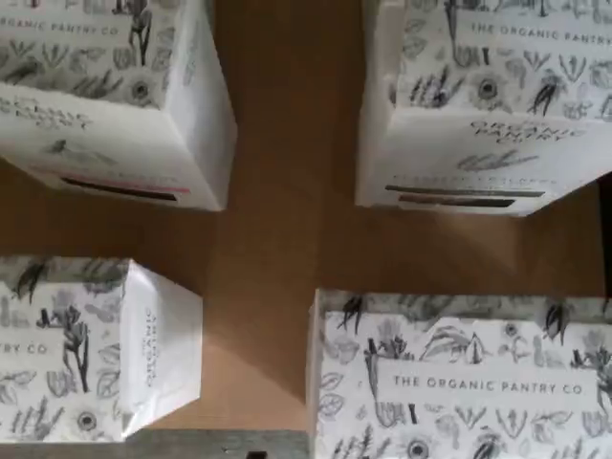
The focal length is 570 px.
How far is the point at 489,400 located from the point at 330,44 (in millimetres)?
316

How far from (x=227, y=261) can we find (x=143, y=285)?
173 mm

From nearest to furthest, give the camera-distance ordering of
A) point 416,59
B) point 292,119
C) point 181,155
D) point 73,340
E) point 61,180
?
point 73,340
point 416,59
point 181,155
point 61,180
point 292,119

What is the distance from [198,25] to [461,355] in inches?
7.95

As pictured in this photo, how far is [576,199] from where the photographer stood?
41.4 centimetres

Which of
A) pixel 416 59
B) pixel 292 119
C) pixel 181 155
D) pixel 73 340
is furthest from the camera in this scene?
pixel 292 119

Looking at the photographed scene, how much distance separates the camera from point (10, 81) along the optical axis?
0.237m

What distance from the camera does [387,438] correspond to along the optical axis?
0.655 ft

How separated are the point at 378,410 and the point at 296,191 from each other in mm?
231

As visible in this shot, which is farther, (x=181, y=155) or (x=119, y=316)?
(x=181, y=155)

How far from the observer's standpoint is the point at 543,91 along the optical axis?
244 millimetres

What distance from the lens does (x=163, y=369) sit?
0.811ft

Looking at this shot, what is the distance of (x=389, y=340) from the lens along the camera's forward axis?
204 millimetres

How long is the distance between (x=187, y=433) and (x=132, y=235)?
0.158 m

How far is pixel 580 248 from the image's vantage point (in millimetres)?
407

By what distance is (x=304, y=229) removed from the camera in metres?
0.403

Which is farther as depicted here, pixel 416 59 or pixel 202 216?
pixel 202 216

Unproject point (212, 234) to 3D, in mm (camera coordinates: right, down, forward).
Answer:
(-70, -4, 399)

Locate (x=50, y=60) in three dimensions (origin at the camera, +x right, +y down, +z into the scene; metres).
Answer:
(-0.109, -0.074, 0.240)

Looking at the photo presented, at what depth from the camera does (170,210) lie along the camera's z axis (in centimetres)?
40.2

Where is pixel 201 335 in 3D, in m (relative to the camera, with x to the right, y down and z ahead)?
(-0.074, 0.062, 0.379)

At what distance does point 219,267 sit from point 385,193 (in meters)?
0.124
